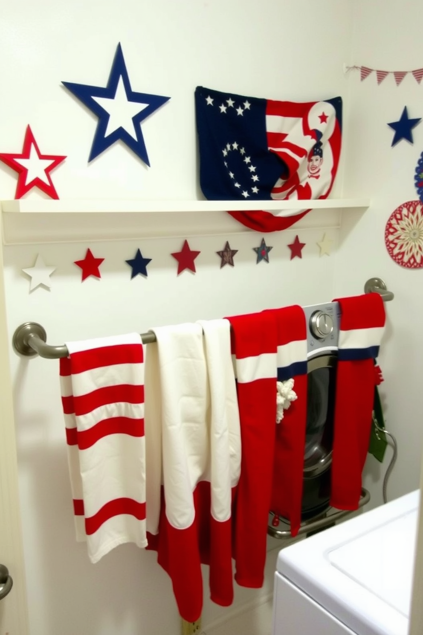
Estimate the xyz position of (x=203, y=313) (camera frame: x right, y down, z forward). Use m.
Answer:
(-0.02, -0.01, 1.46)

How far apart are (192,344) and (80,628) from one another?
2.86ft

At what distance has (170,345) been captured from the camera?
109 cm

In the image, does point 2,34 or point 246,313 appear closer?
point 2,34

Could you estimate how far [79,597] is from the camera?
4.44 ft

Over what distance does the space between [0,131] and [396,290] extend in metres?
1.17

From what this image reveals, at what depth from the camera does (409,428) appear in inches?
62.5

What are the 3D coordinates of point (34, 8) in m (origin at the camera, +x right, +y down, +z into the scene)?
(-0.36, -0.64, 1.05)

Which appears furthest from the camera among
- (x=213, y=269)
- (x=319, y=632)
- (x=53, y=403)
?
(x=213, y=269)

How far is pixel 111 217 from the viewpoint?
125 cm

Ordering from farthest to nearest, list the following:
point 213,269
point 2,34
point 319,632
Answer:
point 213,269
point 2,34
point 319,632

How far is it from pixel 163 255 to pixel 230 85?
491 mm

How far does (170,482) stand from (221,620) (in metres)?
0.82

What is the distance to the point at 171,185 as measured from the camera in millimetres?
1320

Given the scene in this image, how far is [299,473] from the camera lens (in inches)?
53.6

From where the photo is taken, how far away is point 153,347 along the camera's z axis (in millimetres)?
1110

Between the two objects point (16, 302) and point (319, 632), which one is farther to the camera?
point (16, 302)

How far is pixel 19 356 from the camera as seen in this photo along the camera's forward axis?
1158 millimetres

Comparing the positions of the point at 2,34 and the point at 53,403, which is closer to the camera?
the point at 2,34

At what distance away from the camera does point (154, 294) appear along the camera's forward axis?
4.45 ft

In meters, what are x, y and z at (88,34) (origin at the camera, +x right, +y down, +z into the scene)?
(-0.27, -0.62, 1.13)

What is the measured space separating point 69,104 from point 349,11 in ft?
3.19

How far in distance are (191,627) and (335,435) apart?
0.75 meters
